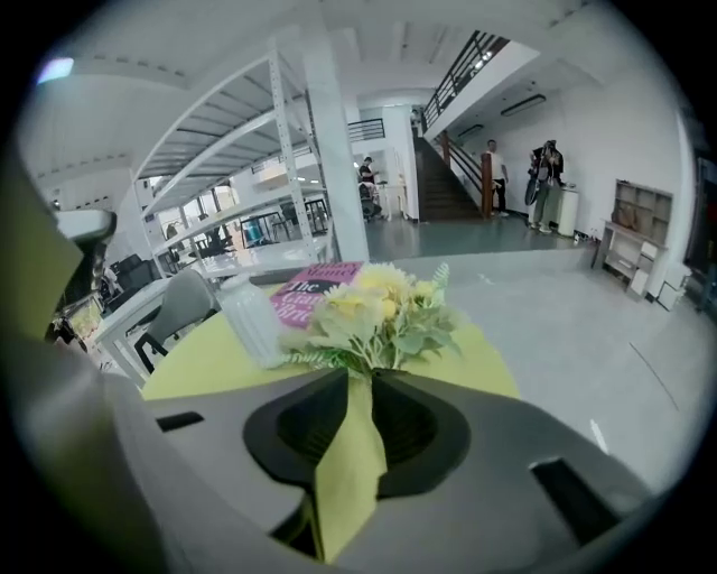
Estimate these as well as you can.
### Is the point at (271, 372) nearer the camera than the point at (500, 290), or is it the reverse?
The point at (271, 372)

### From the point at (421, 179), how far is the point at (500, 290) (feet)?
7.7 ft

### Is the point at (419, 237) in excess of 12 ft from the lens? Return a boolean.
False

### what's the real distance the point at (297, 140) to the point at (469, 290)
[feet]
6.6 ft

